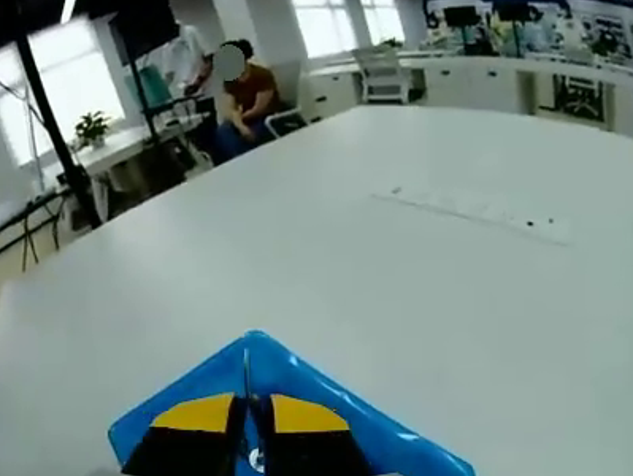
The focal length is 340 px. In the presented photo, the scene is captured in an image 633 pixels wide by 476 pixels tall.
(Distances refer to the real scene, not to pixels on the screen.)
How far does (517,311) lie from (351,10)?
6.405 metres

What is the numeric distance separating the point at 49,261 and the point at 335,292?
0.568 m

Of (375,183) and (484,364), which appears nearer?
(484,364)

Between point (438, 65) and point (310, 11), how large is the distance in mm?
3427

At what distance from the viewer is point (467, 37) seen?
4.048 m

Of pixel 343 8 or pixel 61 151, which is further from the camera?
pixel 343 8

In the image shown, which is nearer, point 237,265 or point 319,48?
point 237,265

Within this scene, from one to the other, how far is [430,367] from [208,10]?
5.133m

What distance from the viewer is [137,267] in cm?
41.9

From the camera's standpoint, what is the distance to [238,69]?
6.137ft

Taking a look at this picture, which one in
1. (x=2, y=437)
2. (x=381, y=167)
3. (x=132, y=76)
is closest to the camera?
(x=2, y=437)

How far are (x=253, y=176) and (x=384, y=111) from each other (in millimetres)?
524

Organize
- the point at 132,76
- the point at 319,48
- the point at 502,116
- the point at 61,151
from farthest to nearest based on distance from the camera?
1. the point at 319,48
2. the point at 132,76
3. the point at 502,116
4. the point at 61,151

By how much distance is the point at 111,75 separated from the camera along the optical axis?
10.840 ft

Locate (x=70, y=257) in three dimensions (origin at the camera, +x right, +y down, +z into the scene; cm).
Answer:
(-44.7, 3.9, 49.4)

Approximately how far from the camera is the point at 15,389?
225 millimetres

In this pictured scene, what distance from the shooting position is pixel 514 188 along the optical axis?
1.382ft

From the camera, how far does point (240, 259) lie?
1.291ft

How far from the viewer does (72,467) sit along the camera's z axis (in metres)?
0.161

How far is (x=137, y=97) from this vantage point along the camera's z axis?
157.1 cm

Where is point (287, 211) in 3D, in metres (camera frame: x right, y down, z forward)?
(-0.041, -0.038, 0.481)

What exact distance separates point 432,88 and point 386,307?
2534mm

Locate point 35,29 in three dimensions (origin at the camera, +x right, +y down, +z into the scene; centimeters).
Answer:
(-322.1, -260.3, 236.0)
